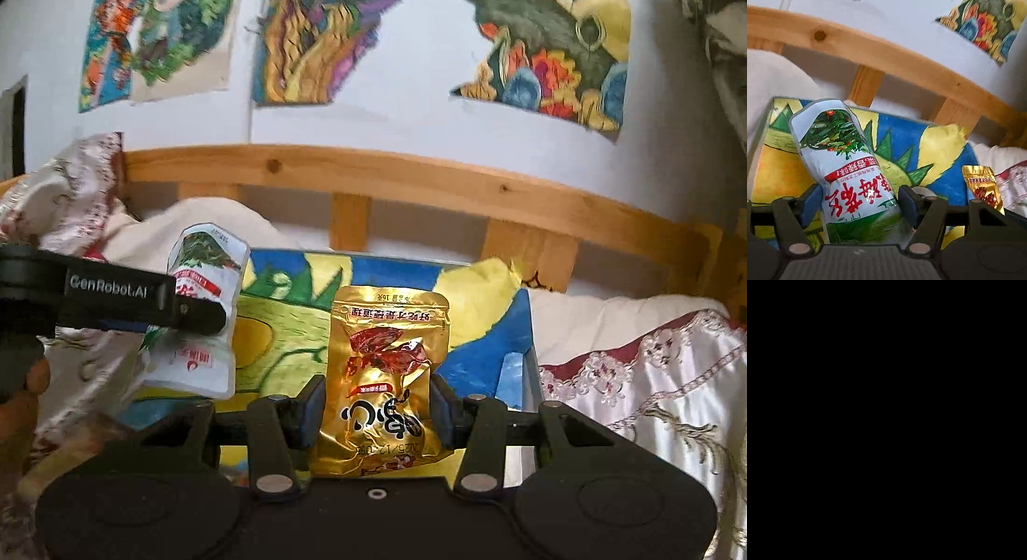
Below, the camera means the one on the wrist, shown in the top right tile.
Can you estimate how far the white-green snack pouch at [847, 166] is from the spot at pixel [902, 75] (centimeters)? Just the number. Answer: 27.1
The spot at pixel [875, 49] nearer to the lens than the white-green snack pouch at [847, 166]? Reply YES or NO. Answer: NO.
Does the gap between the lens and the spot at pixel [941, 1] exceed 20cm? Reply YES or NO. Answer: YES.
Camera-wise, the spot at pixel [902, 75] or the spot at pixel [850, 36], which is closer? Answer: spot at pixel [850, 36]
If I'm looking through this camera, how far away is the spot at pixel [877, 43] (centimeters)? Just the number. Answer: 32.4
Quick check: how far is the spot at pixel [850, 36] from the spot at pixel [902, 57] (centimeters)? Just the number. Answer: 10.0
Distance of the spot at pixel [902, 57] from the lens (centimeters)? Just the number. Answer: 34.8
